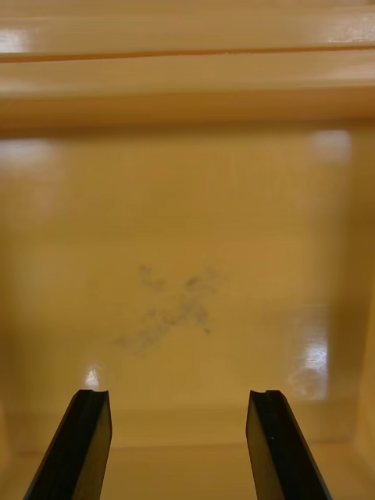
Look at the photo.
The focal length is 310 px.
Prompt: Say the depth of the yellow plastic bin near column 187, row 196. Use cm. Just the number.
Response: 21.2

